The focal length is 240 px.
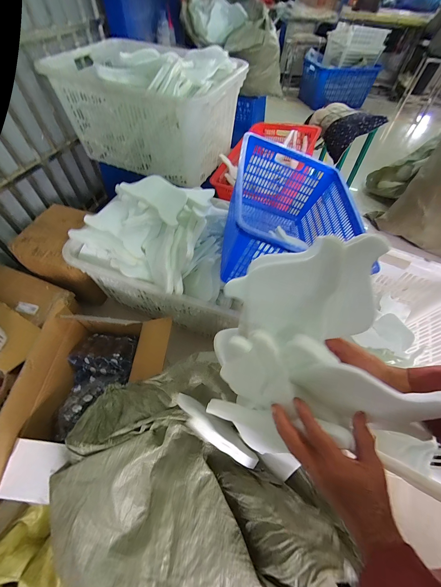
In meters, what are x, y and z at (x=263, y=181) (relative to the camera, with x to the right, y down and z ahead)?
(0.179, -0.469, 0.985)

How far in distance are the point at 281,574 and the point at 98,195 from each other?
72.80 inches

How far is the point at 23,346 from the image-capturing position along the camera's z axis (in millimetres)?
791

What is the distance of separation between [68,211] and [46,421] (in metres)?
0.887

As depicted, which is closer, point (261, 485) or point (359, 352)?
point (359, 352)

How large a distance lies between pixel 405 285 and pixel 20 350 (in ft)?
4.966

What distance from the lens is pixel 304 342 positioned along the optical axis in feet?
1.026

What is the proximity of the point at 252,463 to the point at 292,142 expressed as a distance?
1596 millimetres

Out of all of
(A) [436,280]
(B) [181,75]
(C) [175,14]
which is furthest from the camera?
(C) [175,14]

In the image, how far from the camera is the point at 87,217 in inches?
33.59

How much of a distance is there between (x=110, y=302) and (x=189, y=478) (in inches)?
35.59

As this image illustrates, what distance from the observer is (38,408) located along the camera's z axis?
0.747 meters

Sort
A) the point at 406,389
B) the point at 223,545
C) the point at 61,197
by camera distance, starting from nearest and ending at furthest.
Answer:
the point at 406,389 → the point at 223,545 → the point at 61,197

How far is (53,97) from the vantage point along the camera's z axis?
1.100m

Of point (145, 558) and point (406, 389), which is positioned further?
point (145, 558)

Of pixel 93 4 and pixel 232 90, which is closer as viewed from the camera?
pixel 232 90

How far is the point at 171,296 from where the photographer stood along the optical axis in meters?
0.795

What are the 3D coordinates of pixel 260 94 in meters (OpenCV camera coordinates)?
(0.321, -1.620, 1.915)

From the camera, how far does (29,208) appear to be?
1.190 metres

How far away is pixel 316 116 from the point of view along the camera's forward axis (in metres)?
1.485

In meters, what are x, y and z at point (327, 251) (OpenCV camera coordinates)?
(0.144, -0.057, 0.319)

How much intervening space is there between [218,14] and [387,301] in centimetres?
213.3

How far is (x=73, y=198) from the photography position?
140.1 cm
